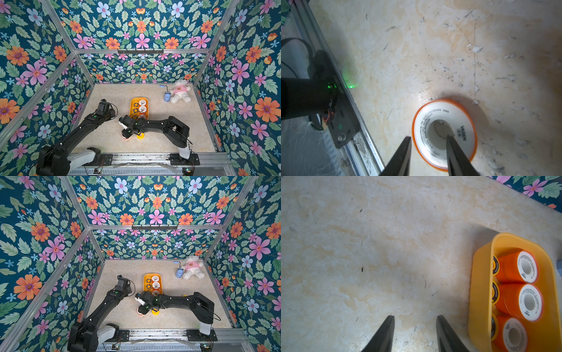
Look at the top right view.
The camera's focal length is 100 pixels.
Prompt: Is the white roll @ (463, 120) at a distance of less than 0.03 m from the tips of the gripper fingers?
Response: No.

